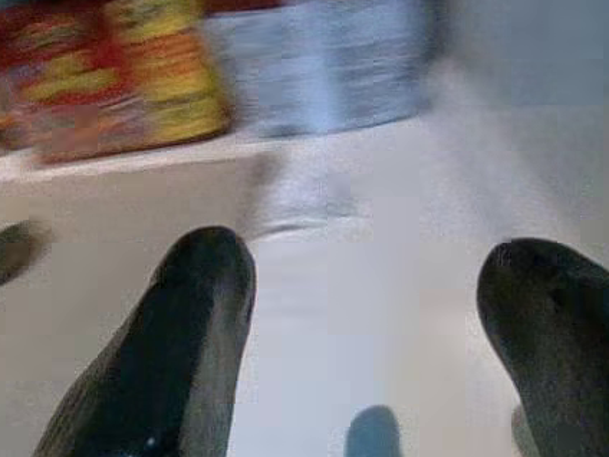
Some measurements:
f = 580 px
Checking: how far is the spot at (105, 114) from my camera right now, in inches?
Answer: 17.5 inches.
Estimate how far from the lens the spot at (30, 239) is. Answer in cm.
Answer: 35.7 centimeters.
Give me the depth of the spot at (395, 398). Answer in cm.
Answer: 19.9 centimeters.
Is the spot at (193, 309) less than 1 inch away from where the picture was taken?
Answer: No.
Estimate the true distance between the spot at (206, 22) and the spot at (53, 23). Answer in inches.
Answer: 4.4 inches.
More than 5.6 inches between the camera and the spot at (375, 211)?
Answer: Yes.
